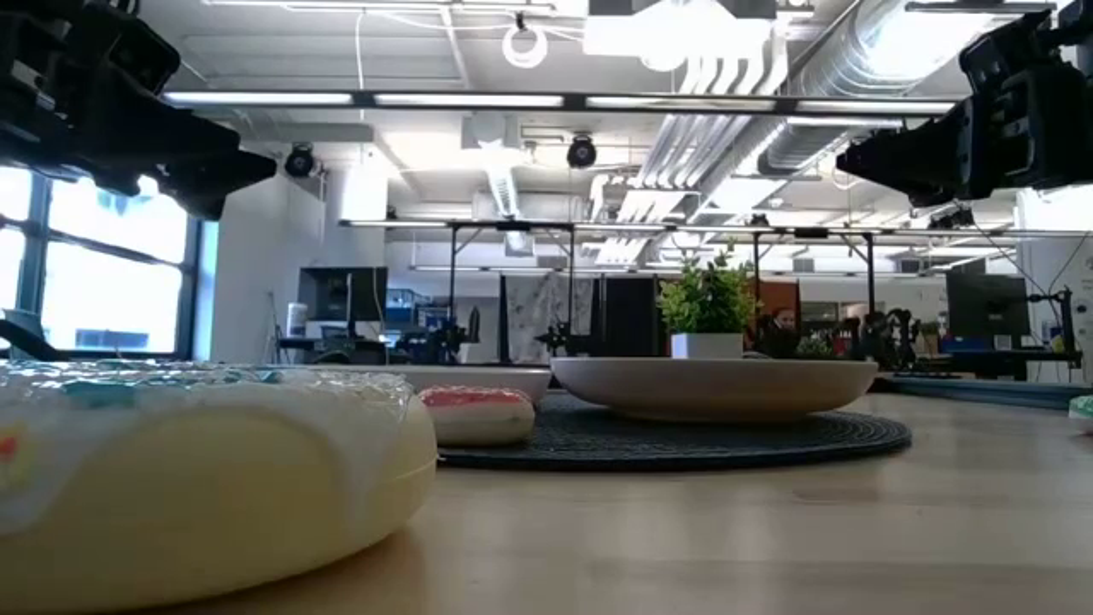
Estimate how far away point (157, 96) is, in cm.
40.5
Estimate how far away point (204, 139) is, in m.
0.330
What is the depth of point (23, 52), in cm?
29.5
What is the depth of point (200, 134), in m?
0.330
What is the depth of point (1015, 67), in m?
0.371
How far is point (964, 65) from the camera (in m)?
0.416
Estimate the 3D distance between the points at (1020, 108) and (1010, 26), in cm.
5.6
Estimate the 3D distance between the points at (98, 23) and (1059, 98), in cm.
56.8
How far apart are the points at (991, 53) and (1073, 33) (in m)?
0.043
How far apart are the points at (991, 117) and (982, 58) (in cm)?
7.0
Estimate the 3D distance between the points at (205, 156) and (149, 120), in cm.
6.0
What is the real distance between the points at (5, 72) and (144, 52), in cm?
11.5
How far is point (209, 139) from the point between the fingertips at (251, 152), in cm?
2.9
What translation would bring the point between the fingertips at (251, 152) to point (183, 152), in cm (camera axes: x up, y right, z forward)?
-0.8, -2.6, -2.8
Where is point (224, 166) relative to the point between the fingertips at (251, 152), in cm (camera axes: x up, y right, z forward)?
-0.3, -3.2, 2.4
